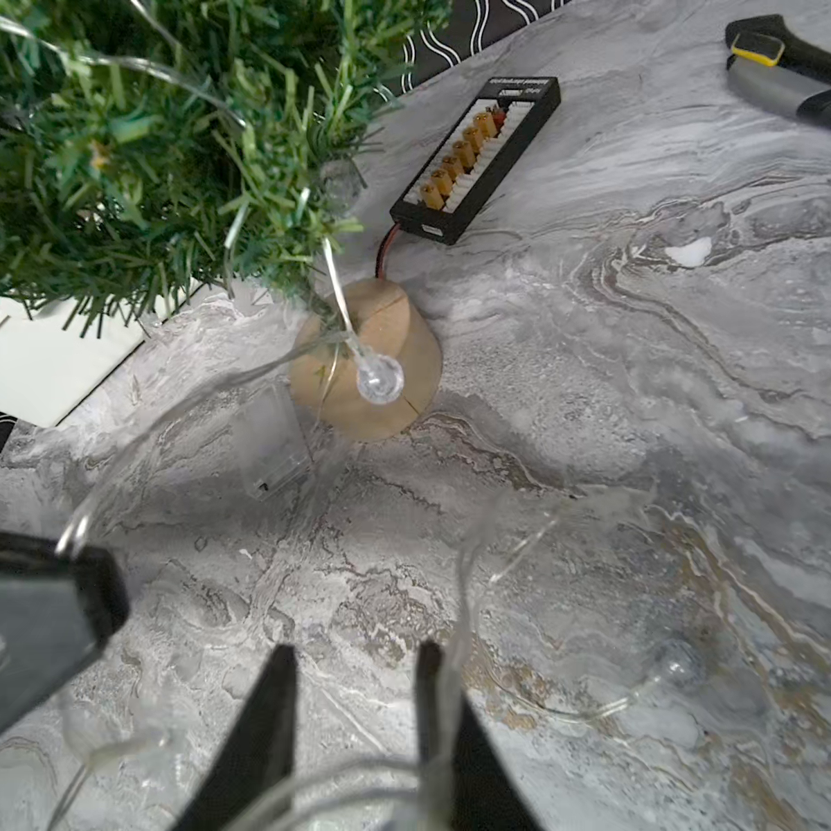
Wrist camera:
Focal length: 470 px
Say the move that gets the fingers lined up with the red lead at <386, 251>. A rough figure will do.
Right: 1 cm, then up: 2 cm

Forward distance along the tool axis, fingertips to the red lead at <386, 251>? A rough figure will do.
36 cm

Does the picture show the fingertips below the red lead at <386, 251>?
Yes

